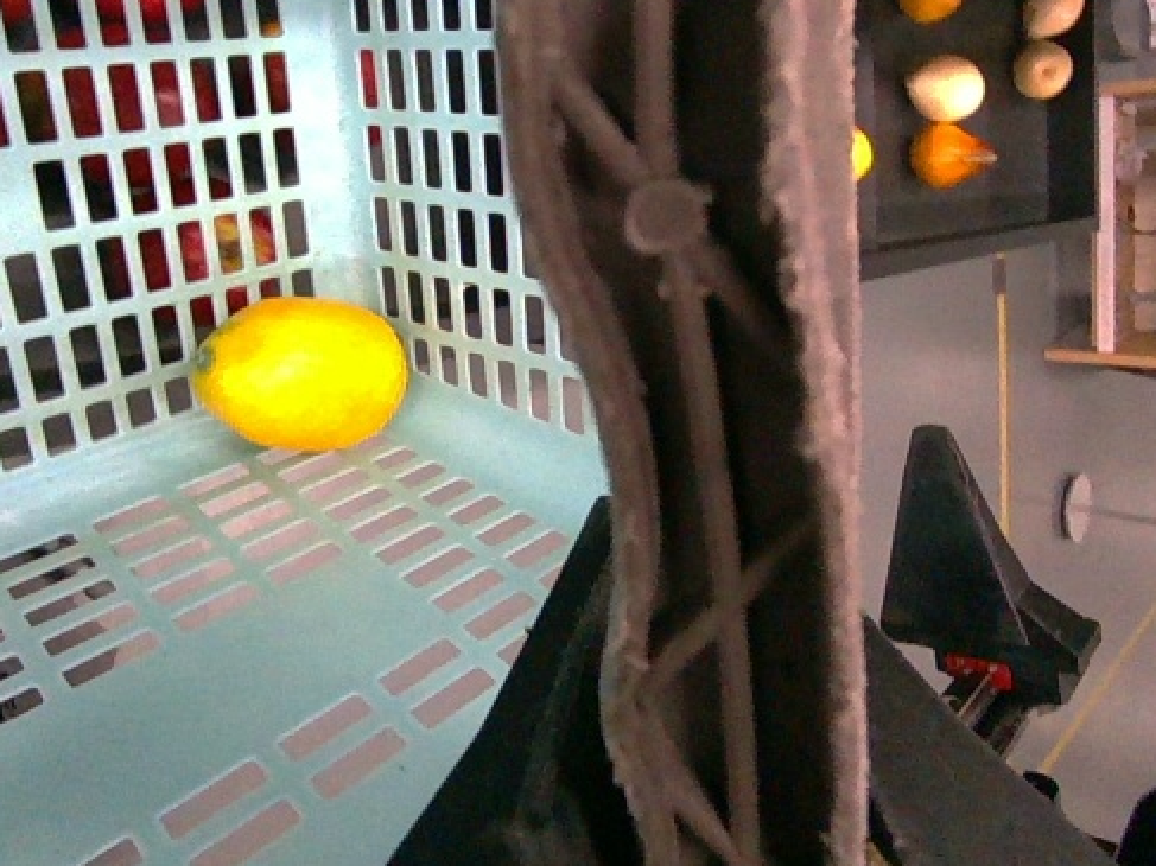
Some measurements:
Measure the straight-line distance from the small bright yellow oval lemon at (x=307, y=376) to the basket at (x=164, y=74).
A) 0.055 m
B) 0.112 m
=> B
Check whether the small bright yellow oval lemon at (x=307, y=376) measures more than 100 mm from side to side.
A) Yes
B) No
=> B
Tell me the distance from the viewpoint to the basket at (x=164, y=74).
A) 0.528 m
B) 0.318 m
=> B
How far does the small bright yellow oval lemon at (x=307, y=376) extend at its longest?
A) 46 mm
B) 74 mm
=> B
